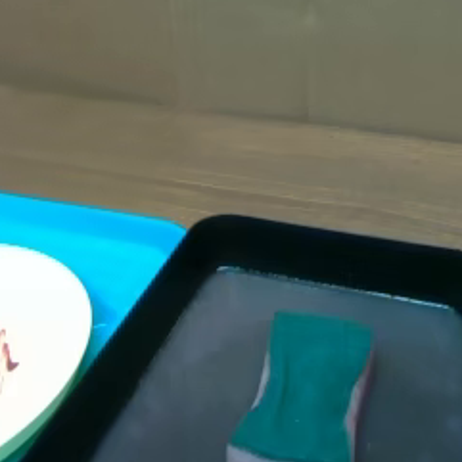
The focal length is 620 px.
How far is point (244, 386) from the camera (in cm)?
32.8
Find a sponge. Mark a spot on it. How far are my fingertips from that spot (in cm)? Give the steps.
Where the fingertips would meet: at (271, 369), depth ~ 9.5 cm
Sponge: at (292, 439), depth ~ 26.9 cm
Forward = object depth - fingertip depth = 26.9 - 9.5 = 17.4 cm
Right of the fingertips ~ 0.9 cm
Down from the fingertips ~ 9.5 cm
Straight-line distance = sqrt(forward**2 + right**2 + down**2) = sqrt(17.4**2 + 0.9**2 + 9.5**2) = 19.8 cm
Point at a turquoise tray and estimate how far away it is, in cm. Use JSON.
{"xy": [114, 246], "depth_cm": 44.4}
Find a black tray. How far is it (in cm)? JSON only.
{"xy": [138, 428], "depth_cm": 30.4}
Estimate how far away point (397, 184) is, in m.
0.534
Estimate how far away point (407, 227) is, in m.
0.474
